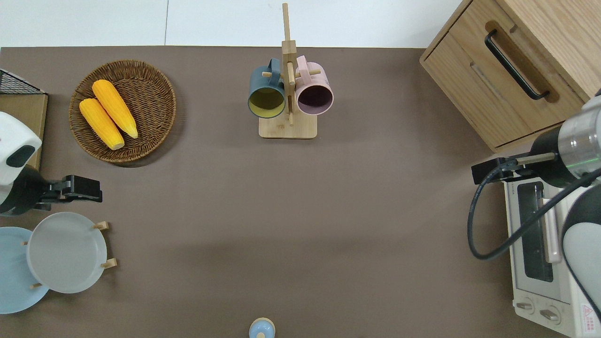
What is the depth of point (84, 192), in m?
0.49
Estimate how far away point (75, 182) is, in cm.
47.6
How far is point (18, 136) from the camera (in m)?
0.39
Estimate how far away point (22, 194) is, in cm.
42.2
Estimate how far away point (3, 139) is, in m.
0.38
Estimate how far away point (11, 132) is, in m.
0.39
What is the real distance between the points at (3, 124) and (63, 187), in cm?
11.3
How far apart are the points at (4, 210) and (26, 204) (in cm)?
2.3
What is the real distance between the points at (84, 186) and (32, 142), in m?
0.11
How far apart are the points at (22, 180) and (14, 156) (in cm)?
5.3
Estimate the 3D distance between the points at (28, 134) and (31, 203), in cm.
10.6
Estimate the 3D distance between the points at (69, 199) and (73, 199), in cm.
0.6
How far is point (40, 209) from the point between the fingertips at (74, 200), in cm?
4.8
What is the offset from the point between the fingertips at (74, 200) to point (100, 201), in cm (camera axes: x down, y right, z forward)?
0.0, 4.8, -0.5
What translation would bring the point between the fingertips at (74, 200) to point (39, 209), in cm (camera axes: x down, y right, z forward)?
1.2, -4.0, -2.5
